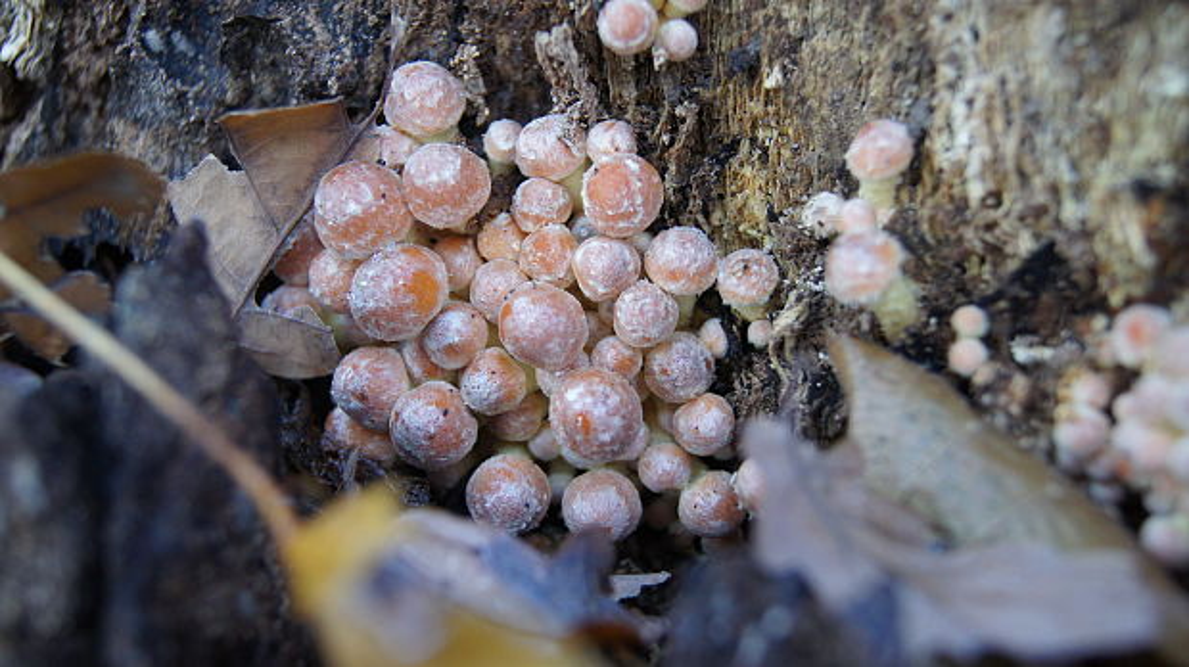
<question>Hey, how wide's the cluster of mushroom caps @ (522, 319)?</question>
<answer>About 5.4cm</answer>
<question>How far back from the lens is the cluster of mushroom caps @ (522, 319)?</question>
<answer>About 15.8cm</answer>
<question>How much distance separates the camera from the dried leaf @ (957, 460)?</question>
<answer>About 13.0cm</answer>
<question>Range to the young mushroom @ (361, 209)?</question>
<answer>About 16.0cm</answer>
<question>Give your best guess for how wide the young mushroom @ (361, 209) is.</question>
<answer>About 1.3cm</answer>
